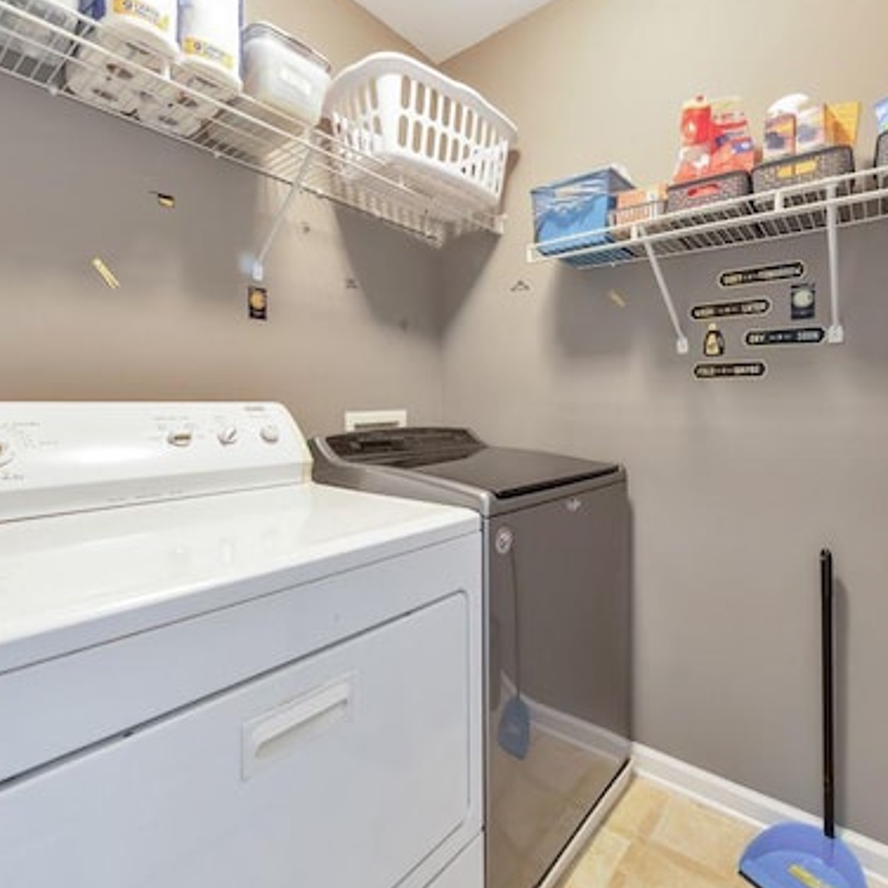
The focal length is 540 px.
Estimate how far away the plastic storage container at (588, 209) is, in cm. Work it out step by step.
Opposite edges: (533, 188), (633, 188)
Actual span ~ 28.8 cm
Apparent span = 633 - 533 = 100 px
Distance = focal length * actual span / apparent span = 540 * 28.8 / 100 = 155.5 cm
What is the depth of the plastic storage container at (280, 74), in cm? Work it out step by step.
Opposite edges: (241, 46), (328, 89)
Actual span ~ 22.4 cm
Apparent span = sqrt((328 - 241)**2 + (89 - 46)**2) = 97 px
Distance = focal length * actual span / apparent span = 540 * 22.4 / 97 = 124.7 cm
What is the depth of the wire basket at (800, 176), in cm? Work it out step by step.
Opposite edges: (753, 193), (855, 168)
Actual span ~ 23.4 cm
Apparent span = sqrt((855 - 753)**2 + (193 - 168)**2) = 105 px
Distance = focal length * actual span / apparent span = 540 * 23.4 / 105 = 120.3 cm
